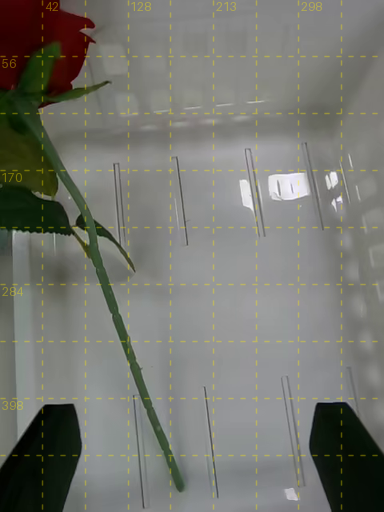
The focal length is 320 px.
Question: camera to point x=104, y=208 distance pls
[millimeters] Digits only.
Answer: 245

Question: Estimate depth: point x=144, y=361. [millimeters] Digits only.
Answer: 224

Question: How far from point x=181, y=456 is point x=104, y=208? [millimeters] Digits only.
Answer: 186

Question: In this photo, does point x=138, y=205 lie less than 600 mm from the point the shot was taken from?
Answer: Yes.

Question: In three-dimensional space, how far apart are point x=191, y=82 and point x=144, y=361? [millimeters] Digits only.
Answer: 202

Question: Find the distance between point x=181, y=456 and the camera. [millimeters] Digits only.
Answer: 213

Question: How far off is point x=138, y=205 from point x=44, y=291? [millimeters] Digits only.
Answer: 98

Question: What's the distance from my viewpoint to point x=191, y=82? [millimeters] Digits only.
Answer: 221

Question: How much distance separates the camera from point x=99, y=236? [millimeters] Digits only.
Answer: 240

